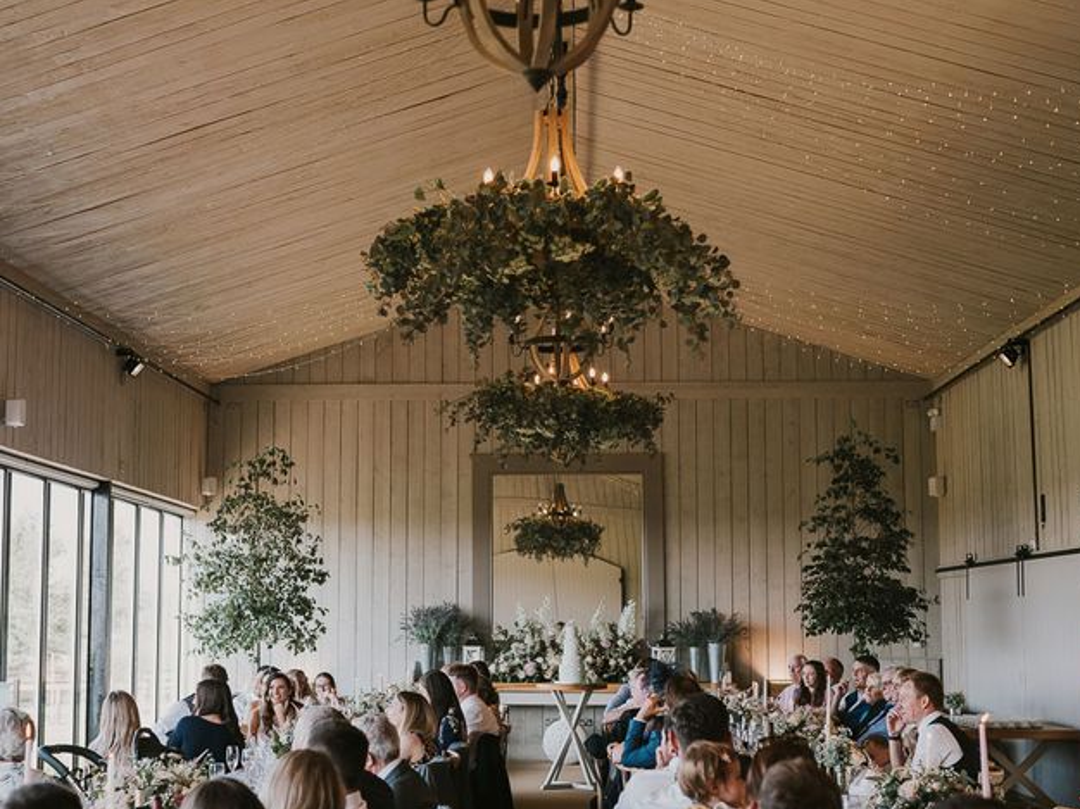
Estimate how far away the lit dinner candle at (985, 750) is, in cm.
488.5
